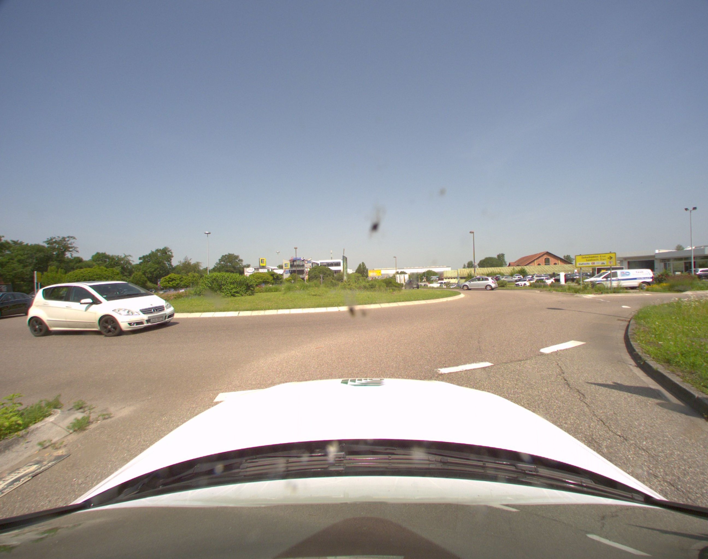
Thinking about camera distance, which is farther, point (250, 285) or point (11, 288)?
point (11, 288)

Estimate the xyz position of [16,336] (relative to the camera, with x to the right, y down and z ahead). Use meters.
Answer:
(-10.56, 1.80, 8.17)

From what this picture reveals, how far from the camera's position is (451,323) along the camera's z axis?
26.9 ft

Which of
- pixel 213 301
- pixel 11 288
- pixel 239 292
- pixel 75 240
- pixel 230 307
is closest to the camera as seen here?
pixel 230 307

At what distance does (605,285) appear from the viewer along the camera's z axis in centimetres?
2148

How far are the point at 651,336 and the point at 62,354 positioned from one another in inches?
503

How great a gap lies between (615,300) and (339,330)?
646 inches

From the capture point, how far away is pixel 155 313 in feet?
28.3

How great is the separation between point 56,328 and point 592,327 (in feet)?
50.9

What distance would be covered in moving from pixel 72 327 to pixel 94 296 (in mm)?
1396

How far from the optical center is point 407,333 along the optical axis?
685 centimetres

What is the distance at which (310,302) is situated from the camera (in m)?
13.1

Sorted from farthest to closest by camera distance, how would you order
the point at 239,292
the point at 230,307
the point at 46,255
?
the point at 46,255
the point at 239,292
the point at 230,307

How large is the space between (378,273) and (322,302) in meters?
36.7

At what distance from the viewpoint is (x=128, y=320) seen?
7.77 metres

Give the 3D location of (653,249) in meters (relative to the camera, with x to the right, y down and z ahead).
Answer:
(59.32, -5.70, 53.37)

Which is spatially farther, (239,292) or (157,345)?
(239,292)

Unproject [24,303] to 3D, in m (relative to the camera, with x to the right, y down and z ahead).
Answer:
(-10.18, 0.77, 8.05)

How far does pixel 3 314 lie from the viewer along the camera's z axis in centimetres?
1500

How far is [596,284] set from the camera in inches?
847

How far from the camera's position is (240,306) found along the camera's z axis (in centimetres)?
1212

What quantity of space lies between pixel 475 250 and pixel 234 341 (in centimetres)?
3750

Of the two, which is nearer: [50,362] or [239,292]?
[50,362]
